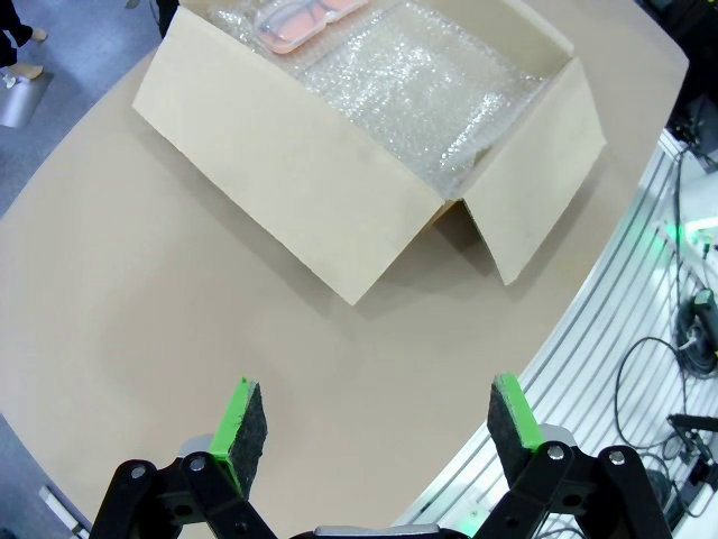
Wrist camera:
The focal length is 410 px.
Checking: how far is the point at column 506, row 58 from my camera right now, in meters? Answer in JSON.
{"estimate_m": 0.435}
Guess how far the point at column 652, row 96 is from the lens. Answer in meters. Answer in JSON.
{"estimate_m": 0.491}
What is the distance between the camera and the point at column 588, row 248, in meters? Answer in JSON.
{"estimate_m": 0.438}
